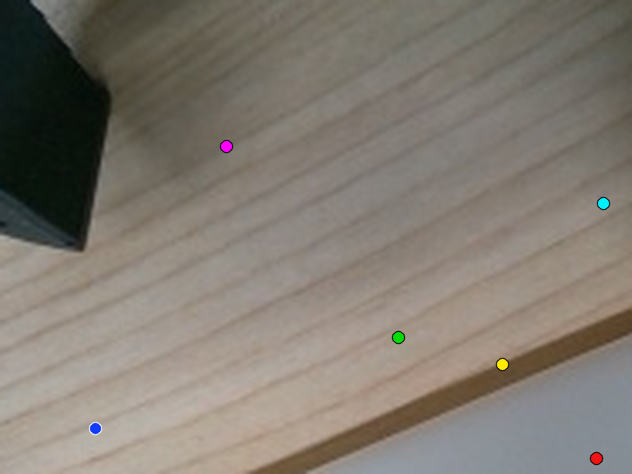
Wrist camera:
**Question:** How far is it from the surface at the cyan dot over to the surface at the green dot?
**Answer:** around 4.0 cm

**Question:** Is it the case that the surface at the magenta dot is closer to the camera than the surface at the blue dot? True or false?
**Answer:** true

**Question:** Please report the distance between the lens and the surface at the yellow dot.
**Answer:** around 12.1 cm

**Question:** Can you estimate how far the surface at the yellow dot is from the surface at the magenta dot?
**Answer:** around 5.7 cm

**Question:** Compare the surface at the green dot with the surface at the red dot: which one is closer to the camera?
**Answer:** the surface at the red dot

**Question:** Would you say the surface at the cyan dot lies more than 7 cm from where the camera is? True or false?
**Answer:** true

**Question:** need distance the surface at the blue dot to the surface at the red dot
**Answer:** around 9.3 cm

